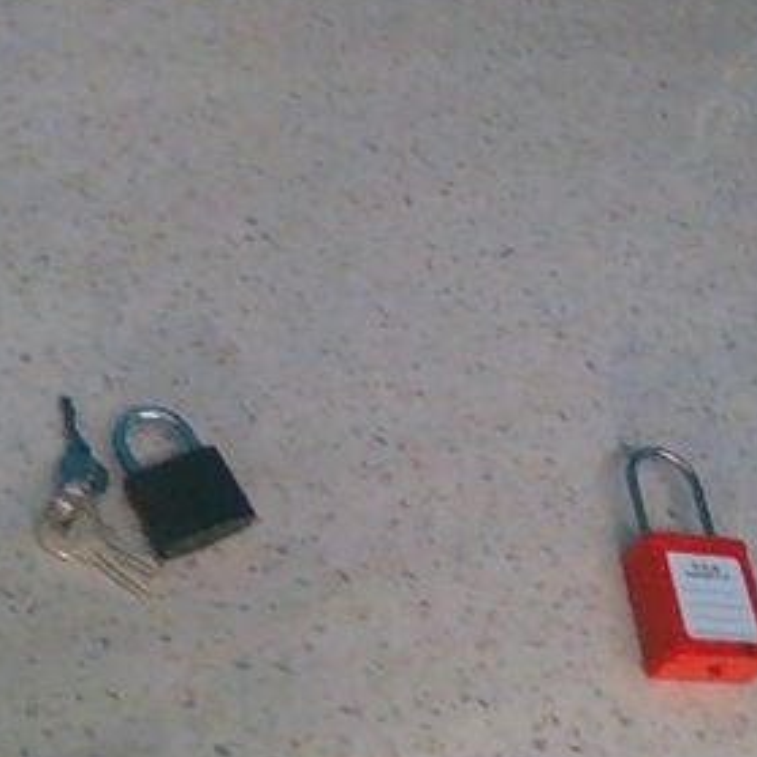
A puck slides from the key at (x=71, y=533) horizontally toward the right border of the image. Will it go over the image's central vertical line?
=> Yes
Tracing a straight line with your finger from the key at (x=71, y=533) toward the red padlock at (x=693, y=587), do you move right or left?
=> Right
